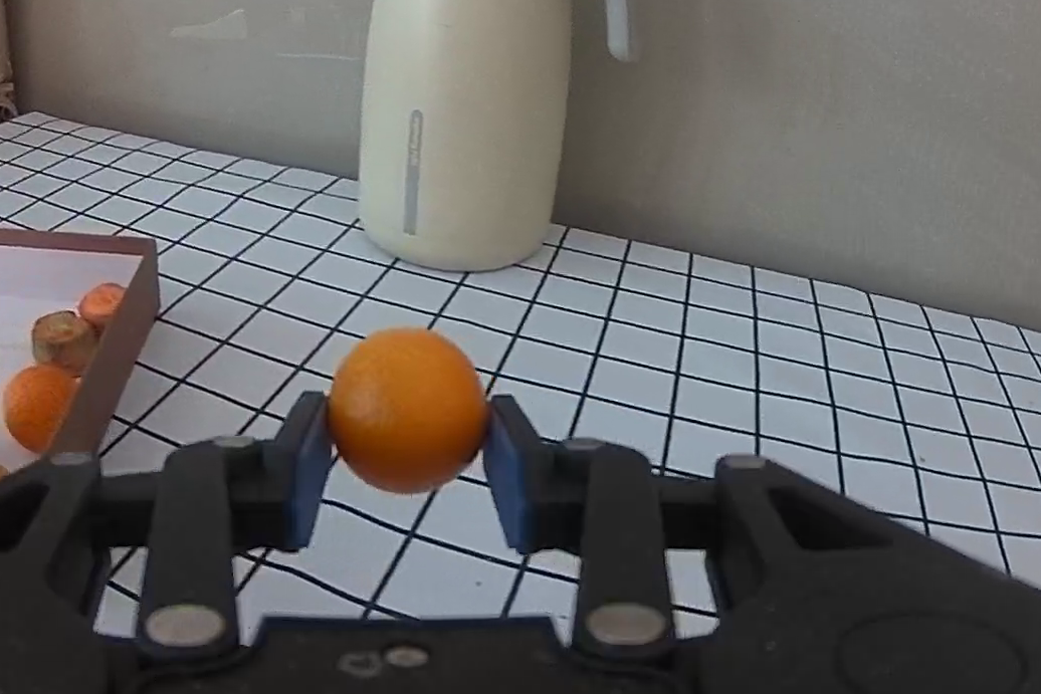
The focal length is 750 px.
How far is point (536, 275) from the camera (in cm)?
48.5
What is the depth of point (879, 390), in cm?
37.9
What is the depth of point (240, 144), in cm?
67.7
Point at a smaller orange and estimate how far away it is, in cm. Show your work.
Location: (407, 410)
Edge pixels: (369, 336), (444, 484)
Apparent span = √((444 − 369)² + (484 − 336)²) = 166 px
Real span ≈ 3.2 cm
Distance = focal length × real span ÷ apparent span = 750 × 3.2 ÷ 166 = 14.5 cm
